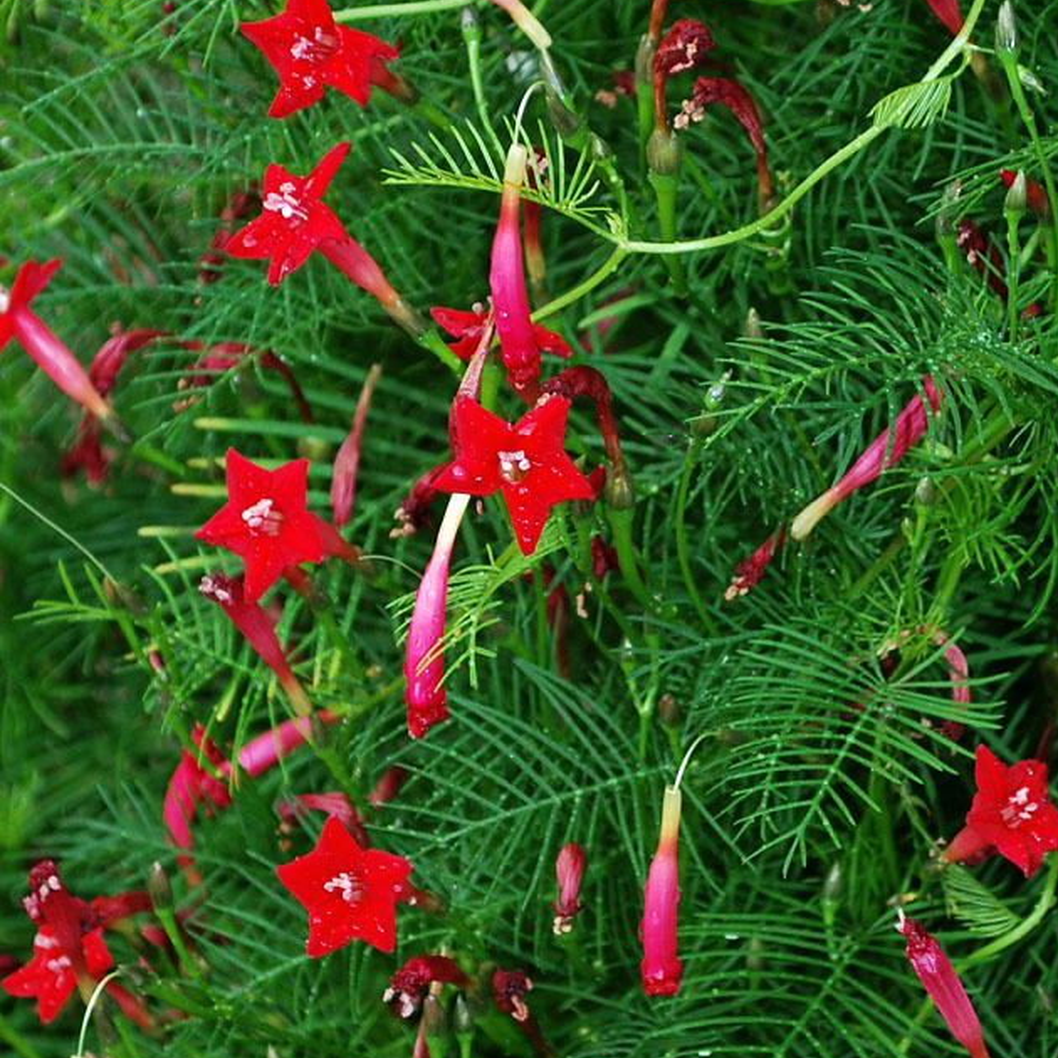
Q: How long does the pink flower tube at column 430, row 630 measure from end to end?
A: 3.0cm
